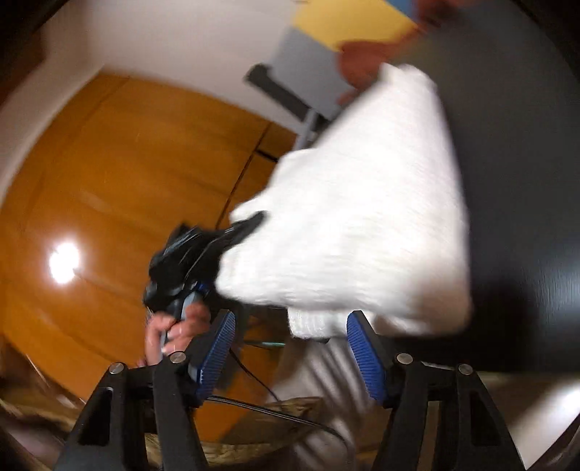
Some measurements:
Is it the case that the spot at <225, 79> lies farther from the camera than the spot at <309, 90>?

Yep

What's the spatial distance between the spot at <121, 194> and the spot at <309, 90>? Round it.

4 feet

I'd like the distance from the camera to the spot at <121, 194>. Round it.

3 feet

